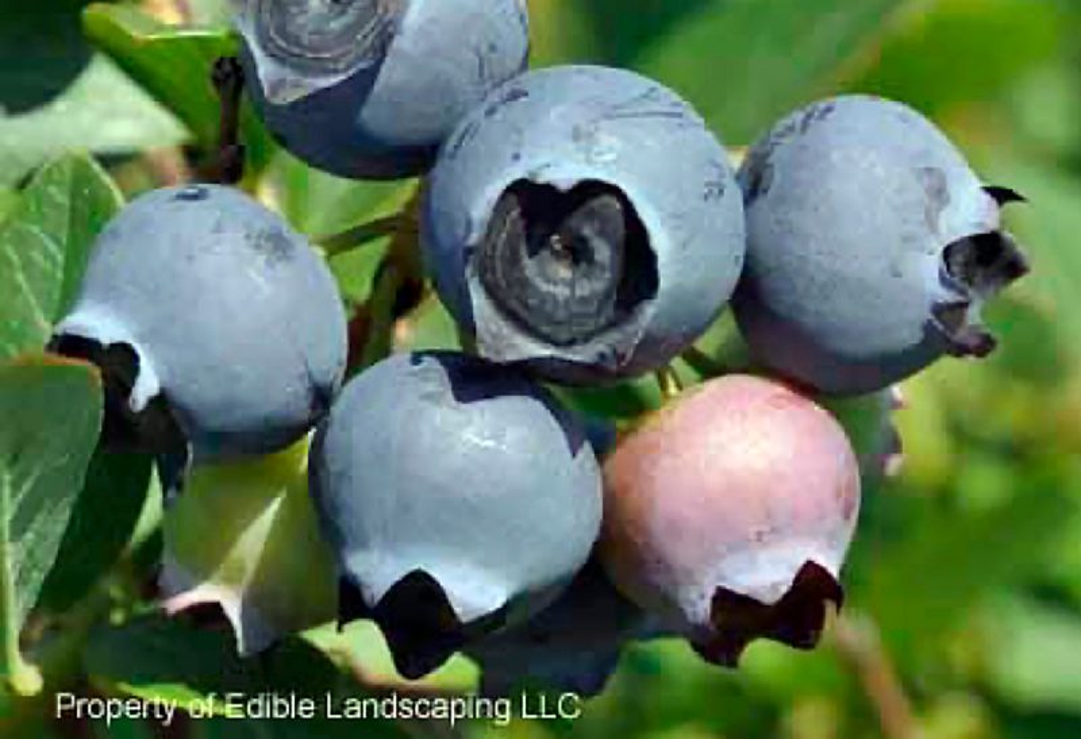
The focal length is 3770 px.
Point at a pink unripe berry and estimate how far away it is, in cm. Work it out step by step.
Pixel: (733, 514)
Opposite edges: (711, 659), (754, 378)
Apparent span = sqrt((754 - 711)**2 + (659 - 378)**2) = 284 px
Real span ~ 1.5 cm
Distance from the camera = focal length * real span / apparent span = 3770 * 1.5 / 284 = 19.9 cm
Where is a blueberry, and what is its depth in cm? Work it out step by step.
Pixel: (450, 501)
Opposite edges: (437, 666), (450, 353)
Apparent span = sqrt((450 - 437)**2 + (666 - 353)**2) = 313 px
Real span ~ 1.6 cm
Distance from the camera = focal length * real span / apparent span = 3770 * 1.6 / 313 = 19.3 cm
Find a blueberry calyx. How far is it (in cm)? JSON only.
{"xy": [566, 260], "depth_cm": 19.0}
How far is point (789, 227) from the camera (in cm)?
19.9
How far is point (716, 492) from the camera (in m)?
0.20
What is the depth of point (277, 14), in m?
0.20
